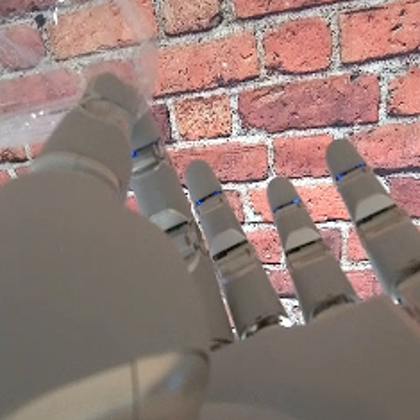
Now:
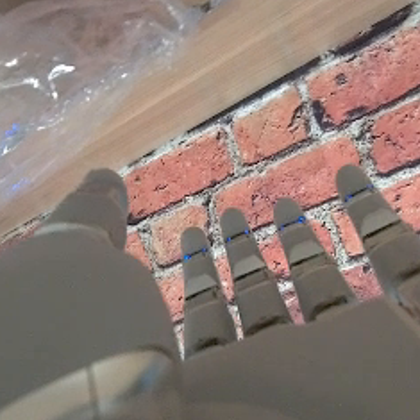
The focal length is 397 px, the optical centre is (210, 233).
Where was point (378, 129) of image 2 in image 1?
out of view
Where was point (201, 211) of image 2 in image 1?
out of view
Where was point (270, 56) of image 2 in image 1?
out of view
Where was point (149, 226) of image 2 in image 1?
out of view
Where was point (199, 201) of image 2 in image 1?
out of view
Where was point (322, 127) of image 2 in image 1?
out of view
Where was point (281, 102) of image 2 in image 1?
out of view
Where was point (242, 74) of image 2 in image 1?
out of view
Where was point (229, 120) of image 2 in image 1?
out of view
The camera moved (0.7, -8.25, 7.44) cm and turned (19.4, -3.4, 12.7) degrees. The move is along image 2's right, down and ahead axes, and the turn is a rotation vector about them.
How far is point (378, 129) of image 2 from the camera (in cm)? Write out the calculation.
Match in image 1: out of view, so can't triangulate
Estimated depth ≈ 43.5 cm
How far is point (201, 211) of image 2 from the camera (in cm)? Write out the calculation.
Match in image 1: out of view, so can't triangulate
Estimated depth ≈ 50.6 cm
